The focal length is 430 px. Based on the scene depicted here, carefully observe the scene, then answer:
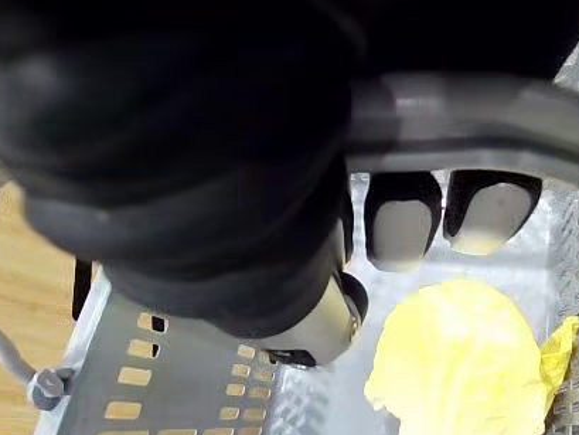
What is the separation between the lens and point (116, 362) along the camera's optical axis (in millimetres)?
221

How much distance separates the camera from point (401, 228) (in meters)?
0.102

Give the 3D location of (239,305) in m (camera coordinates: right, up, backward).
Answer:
(-0.009, -0.016, -0.075)

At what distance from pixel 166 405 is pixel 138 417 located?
0.064ft

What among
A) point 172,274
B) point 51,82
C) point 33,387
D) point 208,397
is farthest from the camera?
point 208,397

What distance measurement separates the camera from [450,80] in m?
0.072

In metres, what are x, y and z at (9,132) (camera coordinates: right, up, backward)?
(-0.030, 0.009, -0.048)

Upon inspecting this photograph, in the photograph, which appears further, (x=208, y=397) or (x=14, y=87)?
(x=208, y=397)

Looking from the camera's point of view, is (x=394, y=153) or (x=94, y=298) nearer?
(x=394, y=153)

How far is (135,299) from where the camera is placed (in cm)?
7.7

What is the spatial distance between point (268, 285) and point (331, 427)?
0.296 metres

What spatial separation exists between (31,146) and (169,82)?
1.7cm

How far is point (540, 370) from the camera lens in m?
0.247

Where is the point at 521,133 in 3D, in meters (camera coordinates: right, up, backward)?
(0.040, 0.014, -0.072)

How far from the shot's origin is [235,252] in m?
0.063

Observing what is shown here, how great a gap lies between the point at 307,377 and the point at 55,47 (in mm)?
337

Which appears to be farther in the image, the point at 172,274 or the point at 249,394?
the point at 249,394

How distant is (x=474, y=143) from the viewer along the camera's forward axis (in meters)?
0.075

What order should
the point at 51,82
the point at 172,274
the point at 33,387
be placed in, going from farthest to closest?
the point at 33,387, the point at 172,274, the point at 51,82

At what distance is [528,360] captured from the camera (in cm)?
24.6

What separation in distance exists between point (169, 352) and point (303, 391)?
0.138m

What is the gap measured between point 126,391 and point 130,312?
42mm

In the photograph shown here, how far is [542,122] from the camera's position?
0.233 ft
